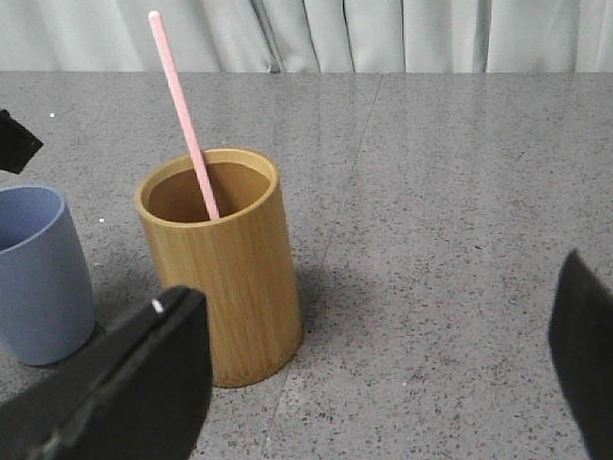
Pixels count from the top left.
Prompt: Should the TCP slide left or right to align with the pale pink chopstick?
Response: left

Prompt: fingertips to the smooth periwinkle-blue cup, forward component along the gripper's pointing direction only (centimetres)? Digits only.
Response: 21.3

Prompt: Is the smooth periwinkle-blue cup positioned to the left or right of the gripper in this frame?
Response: left

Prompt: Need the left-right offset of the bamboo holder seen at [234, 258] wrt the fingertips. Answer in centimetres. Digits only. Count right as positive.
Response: -7.6

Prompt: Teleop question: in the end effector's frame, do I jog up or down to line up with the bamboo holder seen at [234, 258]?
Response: down

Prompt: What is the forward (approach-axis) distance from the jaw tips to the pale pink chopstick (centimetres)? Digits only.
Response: 25.5

